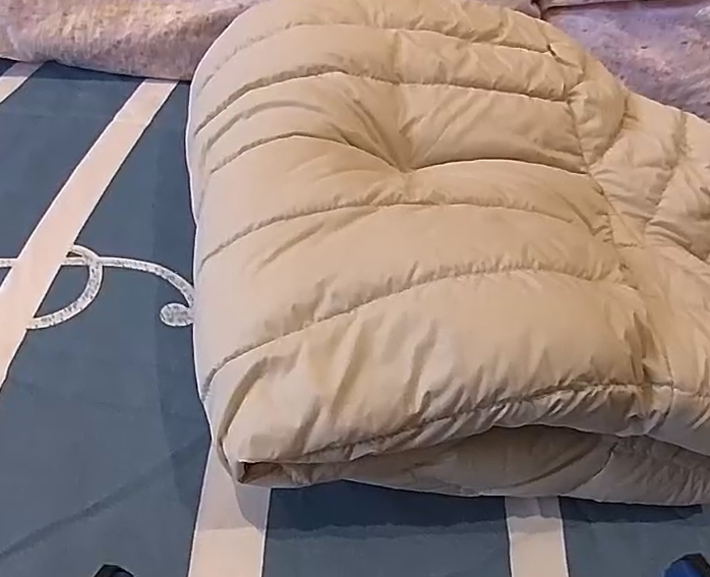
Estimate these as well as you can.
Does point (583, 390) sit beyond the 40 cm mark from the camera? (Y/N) N
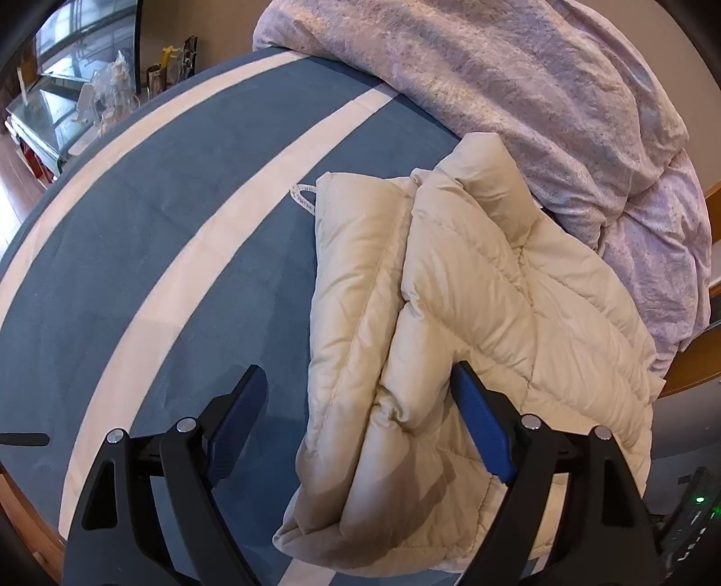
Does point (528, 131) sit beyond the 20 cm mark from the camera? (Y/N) Y
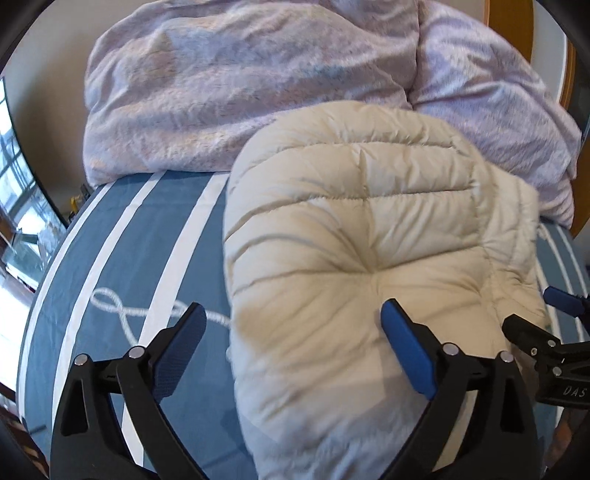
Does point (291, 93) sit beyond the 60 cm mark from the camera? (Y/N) N
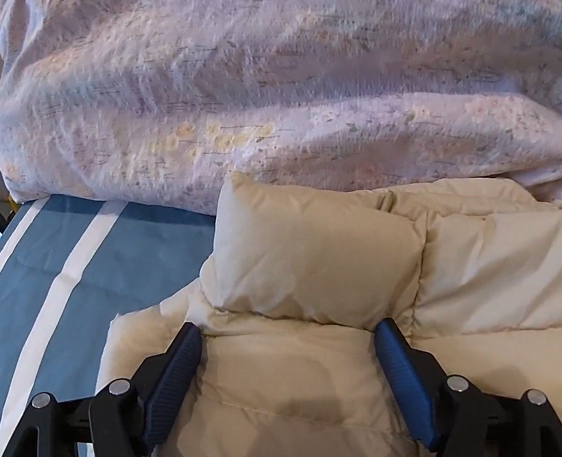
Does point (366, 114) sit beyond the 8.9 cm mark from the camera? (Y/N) Y
